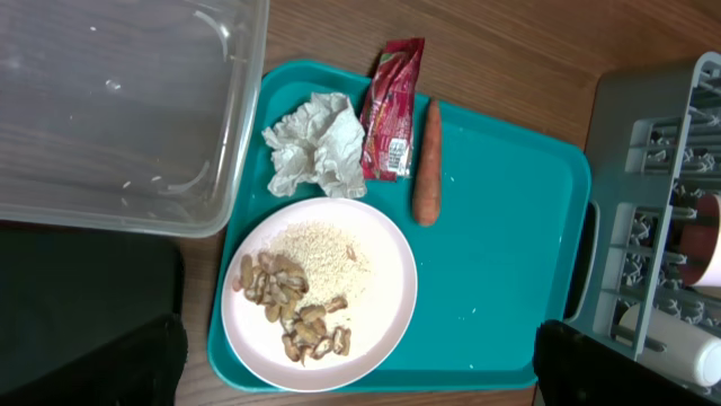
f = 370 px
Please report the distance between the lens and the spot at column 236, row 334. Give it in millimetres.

325 millimetres.

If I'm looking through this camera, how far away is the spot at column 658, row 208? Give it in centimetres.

Roughly 38.7 centimetres.

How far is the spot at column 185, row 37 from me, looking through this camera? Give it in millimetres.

295 millimetres from the camera.

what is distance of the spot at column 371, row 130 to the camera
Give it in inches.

13.0 inches, roughly.

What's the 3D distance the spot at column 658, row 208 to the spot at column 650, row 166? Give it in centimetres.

Roughly 4.8 centimetres.

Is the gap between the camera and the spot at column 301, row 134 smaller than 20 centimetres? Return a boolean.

false

